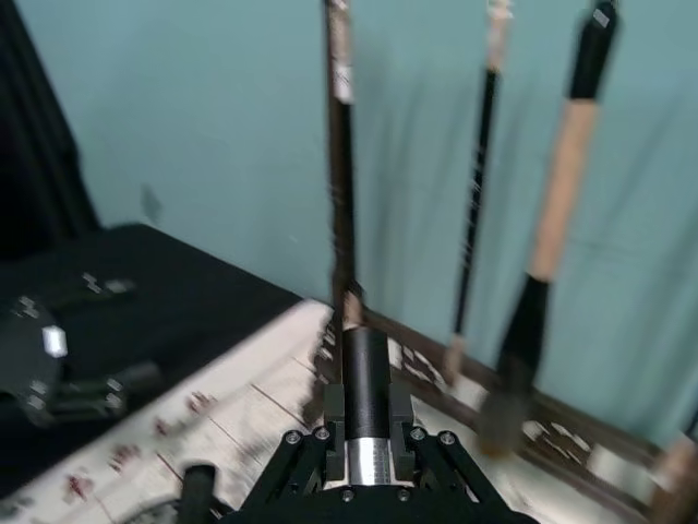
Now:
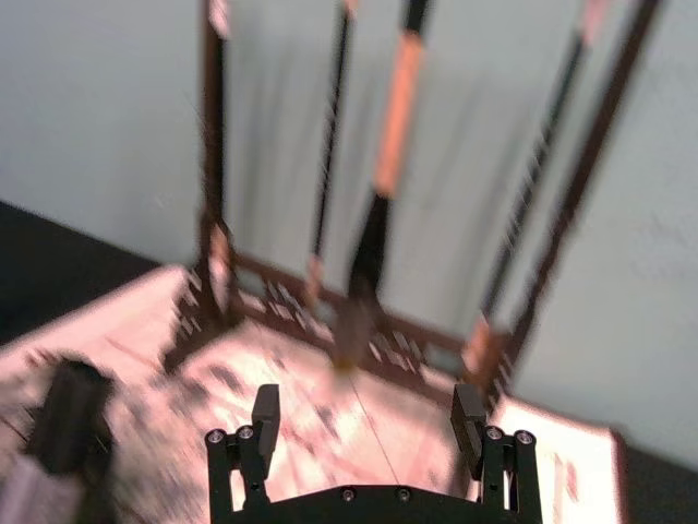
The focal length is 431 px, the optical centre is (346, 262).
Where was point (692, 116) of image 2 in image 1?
out of view
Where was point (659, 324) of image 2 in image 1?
out of view
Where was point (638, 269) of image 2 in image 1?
out of view
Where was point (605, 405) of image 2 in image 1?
out of view
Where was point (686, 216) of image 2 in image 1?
out of view
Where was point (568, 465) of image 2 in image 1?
out of view
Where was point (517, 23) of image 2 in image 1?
out of view
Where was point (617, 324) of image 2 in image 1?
out of view
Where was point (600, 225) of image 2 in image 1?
out of view
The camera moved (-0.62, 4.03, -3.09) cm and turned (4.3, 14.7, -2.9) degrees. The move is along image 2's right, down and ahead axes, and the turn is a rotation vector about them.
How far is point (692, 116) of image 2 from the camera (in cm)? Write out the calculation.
In image 1: out of view, so can't triangulate
Depth by eye ≈ 33.3 cm
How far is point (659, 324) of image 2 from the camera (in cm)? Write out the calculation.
In image 1: out of view, so can't triangulate
Depth by eye ≈ 41.0 cm
